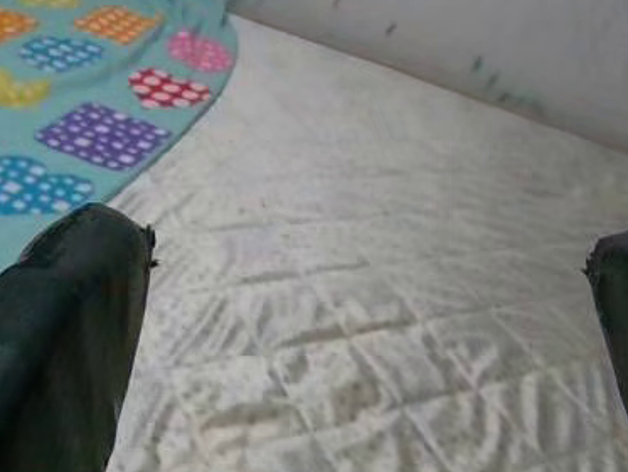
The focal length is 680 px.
The spot at [14, 218] and the spot at [455, 145] differ in depth, and the closer of them is the spot at [14, 218].
From where the picture was taken, the spot at [125, 267] is about 3 inches away.
The distance between the camera and the spot at [421, 447] comes out to 23 inches.
From the lens, the spot at [128, 235] is about 3 inches away.
The depth of the spot at [553, 176] is 44 inches.
The depth of the spot at [482, 169] is 43 inches.
